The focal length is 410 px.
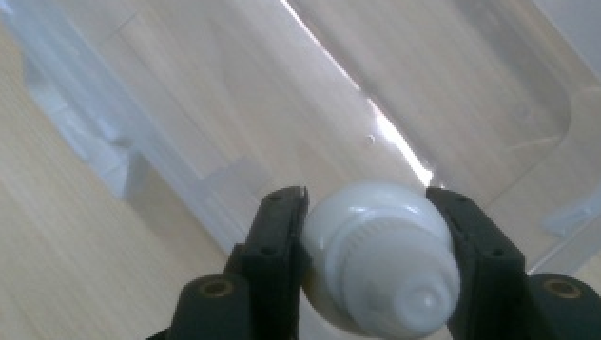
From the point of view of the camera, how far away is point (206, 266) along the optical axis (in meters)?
0.233

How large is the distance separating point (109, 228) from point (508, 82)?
0.791 feet

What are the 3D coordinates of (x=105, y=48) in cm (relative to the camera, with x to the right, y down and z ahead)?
(-10.9, -6.8, 24.3)

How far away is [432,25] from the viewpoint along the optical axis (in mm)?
236

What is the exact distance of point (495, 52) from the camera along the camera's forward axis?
0.766 ft

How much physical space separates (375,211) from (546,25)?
0.220m

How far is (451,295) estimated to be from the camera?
0.066m

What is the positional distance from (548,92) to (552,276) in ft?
0.654

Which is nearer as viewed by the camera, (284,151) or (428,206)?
(428,206)

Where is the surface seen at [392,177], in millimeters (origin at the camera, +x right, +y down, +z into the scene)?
(52, 4, 232)

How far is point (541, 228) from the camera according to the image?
0.743 ft

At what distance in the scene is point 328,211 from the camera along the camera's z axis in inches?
3.33

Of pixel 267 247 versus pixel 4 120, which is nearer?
pixel 267 247

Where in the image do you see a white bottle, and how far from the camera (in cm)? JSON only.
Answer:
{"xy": [379, 270], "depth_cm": 6.8}

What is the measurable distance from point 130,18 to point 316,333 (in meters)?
0.207

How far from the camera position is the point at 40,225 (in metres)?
0.238

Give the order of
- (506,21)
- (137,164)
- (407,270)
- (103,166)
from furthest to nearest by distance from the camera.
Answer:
(506,21) > (103,166) > (137,164) > (407,270)

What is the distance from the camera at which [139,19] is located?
0.243 m
